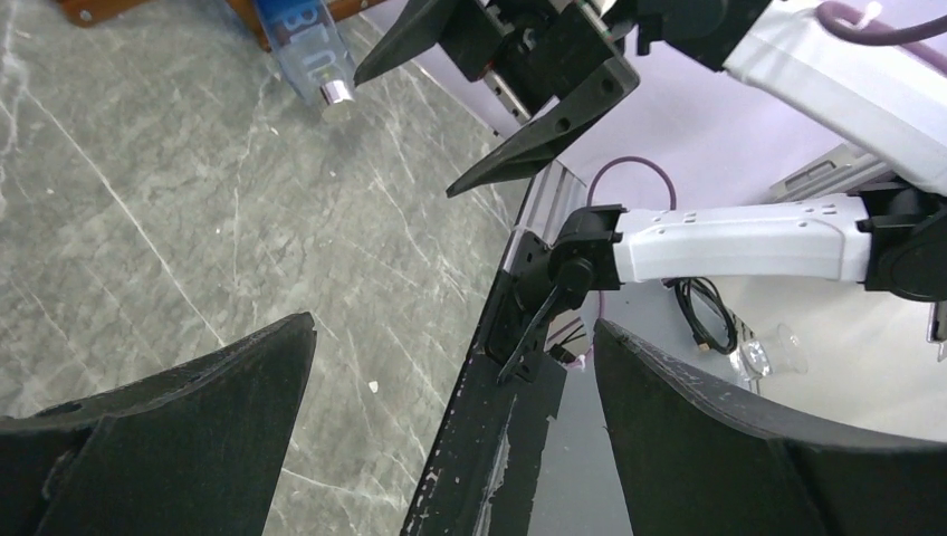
**Question:** What lateral correction lines the TCP up with the bottle at pixel column 314, row 56?
**Answer:** left: 13.5 centimeters

**Question:** Tool tip moves 40 centimeters along its heading. Still short of the bottle at pixel column 314, row 56 afterwards? Yes or no?
**Answer:** no

